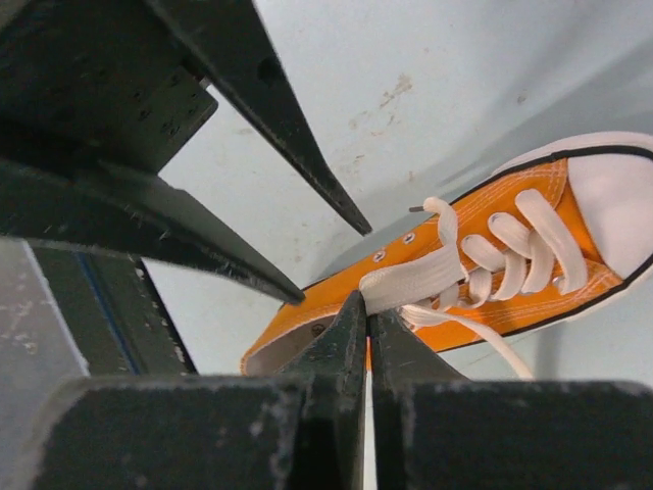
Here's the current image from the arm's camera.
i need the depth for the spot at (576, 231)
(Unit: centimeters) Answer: 19.0
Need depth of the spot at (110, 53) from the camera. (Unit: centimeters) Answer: 11.3
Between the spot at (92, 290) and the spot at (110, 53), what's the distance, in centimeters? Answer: 36.6
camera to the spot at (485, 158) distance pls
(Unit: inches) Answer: 9.8
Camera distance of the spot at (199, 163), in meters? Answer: 0.352
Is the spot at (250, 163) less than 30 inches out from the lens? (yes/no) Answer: Yes.
